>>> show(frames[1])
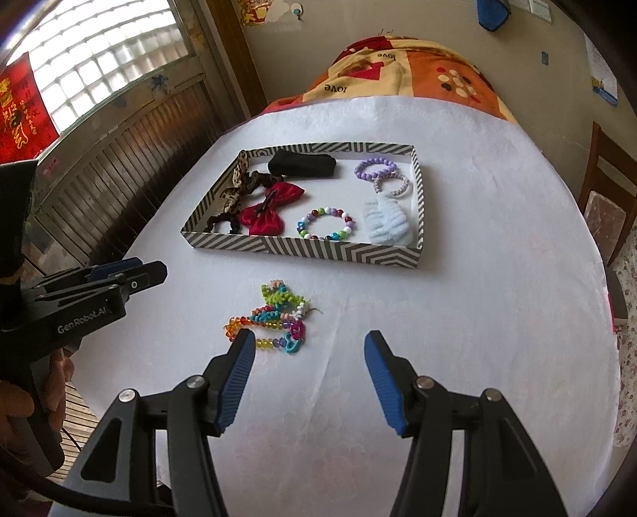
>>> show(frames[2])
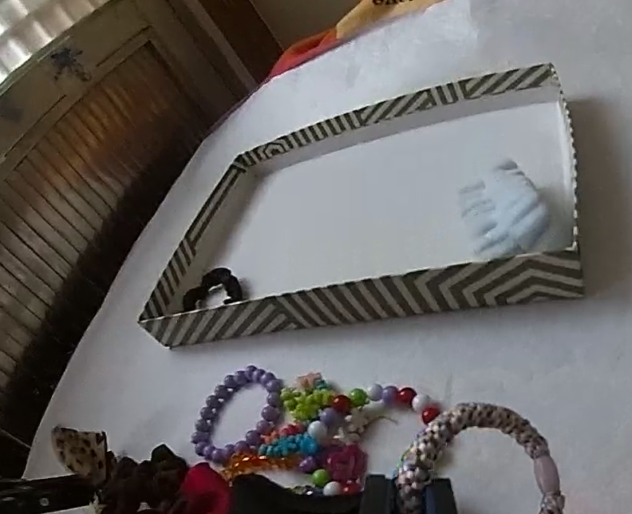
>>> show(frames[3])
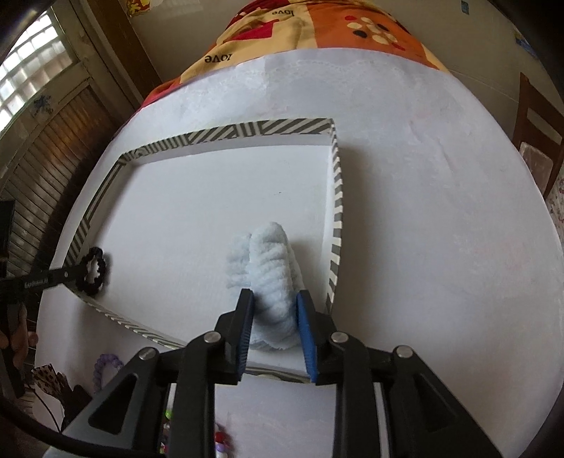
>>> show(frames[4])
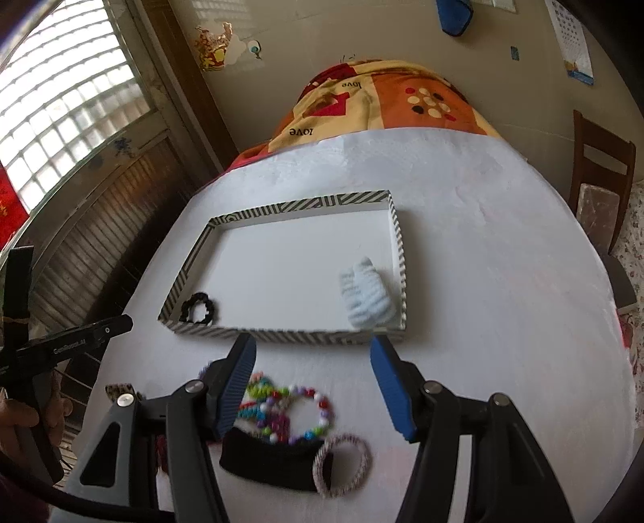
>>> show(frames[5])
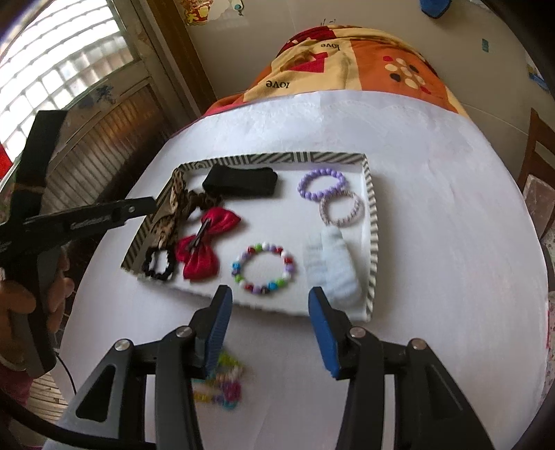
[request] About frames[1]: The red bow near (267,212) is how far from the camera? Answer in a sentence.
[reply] The distance from the camera to the red bow near (267,212) is 33.6 cm.
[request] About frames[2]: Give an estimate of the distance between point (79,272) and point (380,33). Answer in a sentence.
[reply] A straight line from point (79,272) to point (380,33) would be 49.7 cm long.
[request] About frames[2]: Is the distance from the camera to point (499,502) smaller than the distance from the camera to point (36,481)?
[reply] yes
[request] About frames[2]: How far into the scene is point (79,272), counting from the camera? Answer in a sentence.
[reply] The distance from the camera to point (79,272) is 64.2 cm.
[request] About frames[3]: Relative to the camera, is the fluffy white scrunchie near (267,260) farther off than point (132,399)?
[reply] yes
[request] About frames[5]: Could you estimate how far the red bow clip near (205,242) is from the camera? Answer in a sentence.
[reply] Looking through the camera, the red bow clip near (205,242) is about 26.8 cm away.
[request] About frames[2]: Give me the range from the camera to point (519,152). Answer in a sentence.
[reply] In camera coordinates, point (519,152) has a depth of 33.4 cm.
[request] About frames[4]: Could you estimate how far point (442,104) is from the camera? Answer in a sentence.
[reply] The distance between the camera and point (442,104) comes out to 41.7 cm.
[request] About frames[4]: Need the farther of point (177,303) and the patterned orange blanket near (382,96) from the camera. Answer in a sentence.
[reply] Out of point (177,303) and the patterned orange blanket near (382,96), the one further from the camera is the patterned orange blanket near (382,96).
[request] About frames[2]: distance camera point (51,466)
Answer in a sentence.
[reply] Judging by eye, point (51,466) is 39.0 cm from the camera.
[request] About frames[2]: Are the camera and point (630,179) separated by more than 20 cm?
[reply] yes
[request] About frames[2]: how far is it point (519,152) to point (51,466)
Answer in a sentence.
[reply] Measured point to point, point (519,152) and point (51,466) are 48.9 cm apart.
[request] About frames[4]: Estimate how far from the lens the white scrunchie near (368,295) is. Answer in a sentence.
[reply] From the lens, the white scrunchie near (368,295) is about 23.8 cm away.
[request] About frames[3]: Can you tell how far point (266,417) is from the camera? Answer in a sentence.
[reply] Measured from the camera, point (266,417) is 11.4 cm away.
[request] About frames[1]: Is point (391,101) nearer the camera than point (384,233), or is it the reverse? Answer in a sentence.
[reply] From the camera's viewpoint, the closer of point (391,101) and point (384,233) is point (384,233).
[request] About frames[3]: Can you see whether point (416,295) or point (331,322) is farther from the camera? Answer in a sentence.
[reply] Ranking point (416,295) and point (331,322) by depth, the farther comes out as point (416,295).
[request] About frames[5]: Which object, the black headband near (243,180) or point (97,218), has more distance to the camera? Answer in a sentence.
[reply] Of the black headband near (243,180) and point (97,218), the one sitting further away is the black headband near (243,180).
